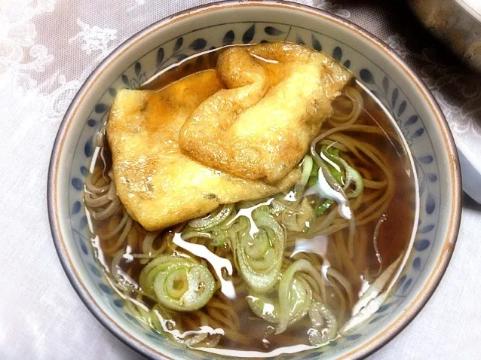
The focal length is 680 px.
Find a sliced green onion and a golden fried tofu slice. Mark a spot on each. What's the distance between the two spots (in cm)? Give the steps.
Sliced green onion: pixel (261, 252), depth ~ 28.8 cm
Golden fried tofu slice: pixel (163, 159), depth ~ 29.0 cm
Difference across the image ~ 5.8 cm
Depth difference = 29.0 - 28.8 = 0.2 cm
Distance = sqrt(difference across the image**2 + depth difference**2) = sqrt(5.8**2 + 0.2**2) = 5.8 cm
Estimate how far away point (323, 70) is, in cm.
30.2
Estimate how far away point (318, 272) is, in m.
0.291
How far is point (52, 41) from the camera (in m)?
0.328
